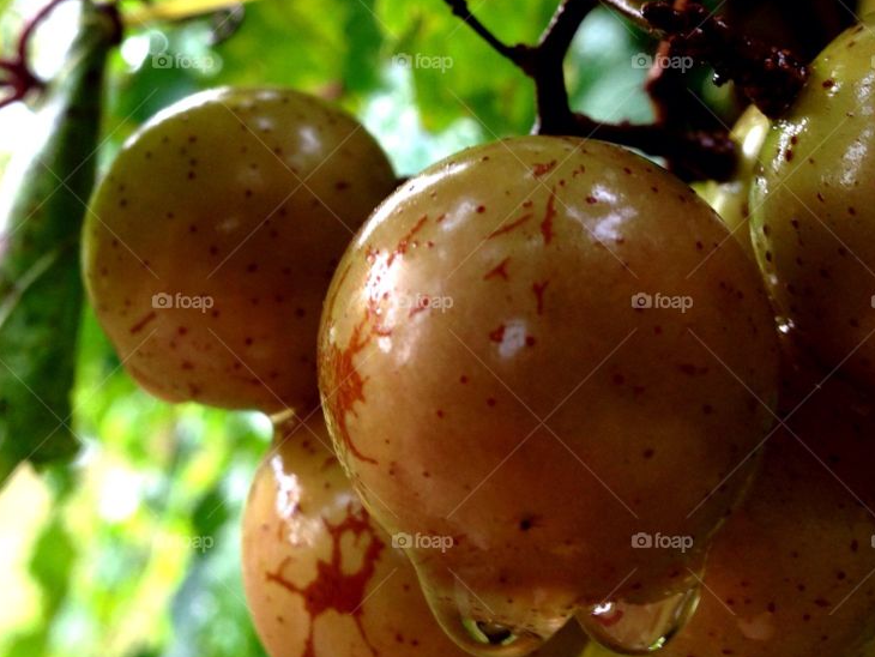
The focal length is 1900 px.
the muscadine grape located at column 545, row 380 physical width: 2.5 cm.
